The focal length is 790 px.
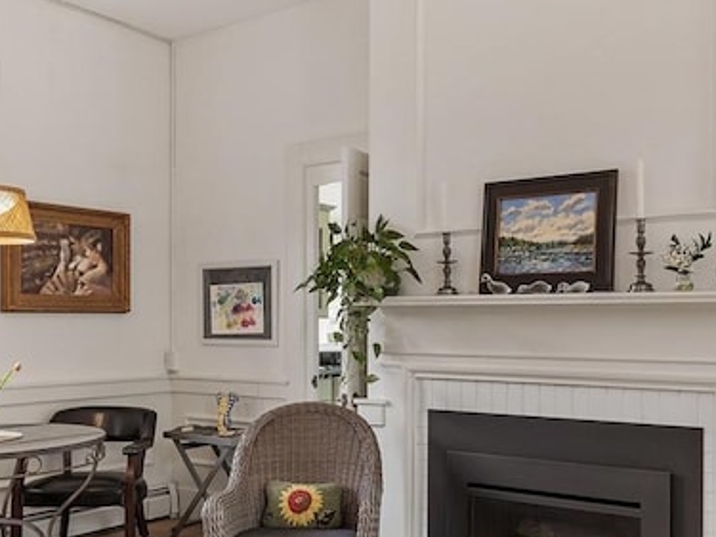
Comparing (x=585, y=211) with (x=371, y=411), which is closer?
(x=585, y=211)

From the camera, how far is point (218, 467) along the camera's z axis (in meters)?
4.79

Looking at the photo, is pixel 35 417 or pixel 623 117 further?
pixel 35 417

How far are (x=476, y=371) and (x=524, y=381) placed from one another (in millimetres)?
225

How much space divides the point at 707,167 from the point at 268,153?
3058mm

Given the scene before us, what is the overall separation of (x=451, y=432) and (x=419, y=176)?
1.16m

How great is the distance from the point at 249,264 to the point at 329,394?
1.01 meters

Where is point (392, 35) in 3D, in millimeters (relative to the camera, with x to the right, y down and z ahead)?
(168, -1078, 3766)

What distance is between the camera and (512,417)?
325 centimetres

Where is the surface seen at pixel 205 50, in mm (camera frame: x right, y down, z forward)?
(-1014, -1464, 5624)

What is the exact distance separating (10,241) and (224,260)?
178 cm

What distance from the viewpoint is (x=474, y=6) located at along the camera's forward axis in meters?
3.51

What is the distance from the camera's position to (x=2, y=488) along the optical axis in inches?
186

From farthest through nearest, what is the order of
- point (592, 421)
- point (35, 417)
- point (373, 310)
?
1. point (35, 417)
2. point (373, 310)
3. point (592, 421)

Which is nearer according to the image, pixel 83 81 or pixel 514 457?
pixel 514 457

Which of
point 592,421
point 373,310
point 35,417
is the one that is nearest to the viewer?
point 592,421

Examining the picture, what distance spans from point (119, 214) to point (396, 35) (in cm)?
252

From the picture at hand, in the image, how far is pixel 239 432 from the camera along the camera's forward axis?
4836 mm

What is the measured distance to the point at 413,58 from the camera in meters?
3.69

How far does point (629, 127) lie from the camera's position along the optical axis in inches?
120

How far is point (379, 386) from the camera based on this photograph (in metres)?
3.69

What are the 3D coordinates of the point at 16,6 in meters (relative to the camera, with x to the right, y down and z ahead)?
(-1.99, -1.53, 5.03)

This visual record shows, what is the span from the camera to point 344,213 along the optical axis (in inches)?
158
